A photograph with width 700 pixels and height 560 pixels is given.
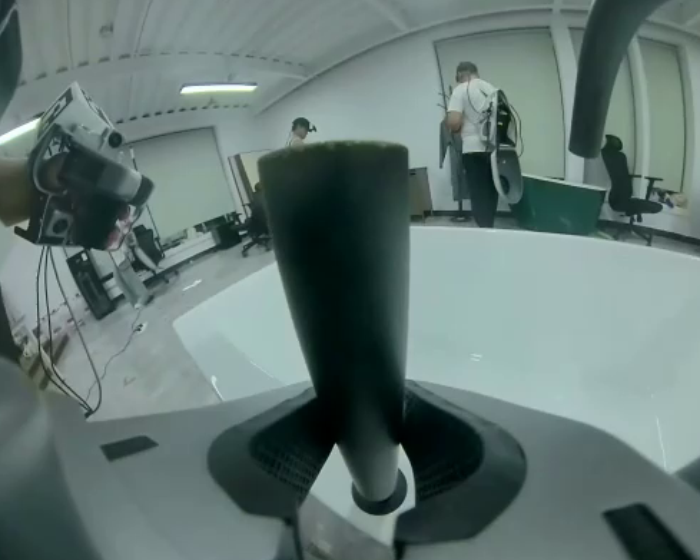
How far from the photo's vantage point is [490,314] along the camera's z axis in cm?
53.2

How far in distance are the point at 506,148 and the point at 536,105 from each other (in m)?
1.395

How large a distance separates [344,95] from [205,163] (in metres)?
2.809

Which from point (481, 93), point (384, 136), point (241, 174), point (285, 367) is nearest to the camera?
point (285, 367)

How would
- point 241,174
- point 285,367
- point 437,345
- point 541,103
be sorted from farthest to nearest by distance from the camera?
point 241,174
point 541,103
point 437,345
point 285,367

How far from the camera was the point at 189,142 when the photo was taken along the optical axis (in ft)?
10.162

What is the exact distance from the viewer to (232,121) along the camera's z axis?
341.7 centimetres

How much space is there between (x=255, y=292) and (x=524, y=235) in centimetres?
73.7

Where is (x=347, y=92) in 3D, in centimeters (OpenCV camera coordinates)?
(-10.9, -276.8, 258.7)

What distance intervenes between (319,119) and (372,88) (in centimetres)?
105.5

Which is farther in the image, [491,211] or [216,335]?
[491,211]

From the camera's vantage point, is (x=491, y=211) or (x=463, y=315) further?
(x=491, y=211)

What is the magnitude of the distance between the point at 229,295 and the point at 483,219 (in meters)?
1.874

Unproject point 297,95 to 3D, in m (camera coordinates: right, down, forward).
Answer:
(-0.997, -3.174, 3.027)

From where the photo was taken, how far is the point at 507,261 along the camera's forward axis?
48.2cm

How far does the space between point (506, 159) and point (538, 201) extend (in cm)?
72.9

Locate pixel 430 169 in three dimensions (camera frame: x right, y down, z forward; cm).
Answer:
(105.4, -148.9, 257.2)

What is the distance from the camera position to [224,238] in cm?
391.9

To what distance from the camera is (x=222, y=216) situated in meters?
3.971

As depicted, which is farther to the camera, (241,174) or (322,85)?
(241,174)

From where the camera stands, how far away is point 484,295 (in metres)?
0.533

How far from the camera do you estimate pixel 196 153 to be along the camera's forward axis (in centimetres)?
325.9

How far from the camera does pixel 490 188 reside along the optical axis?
141.2 centimetres
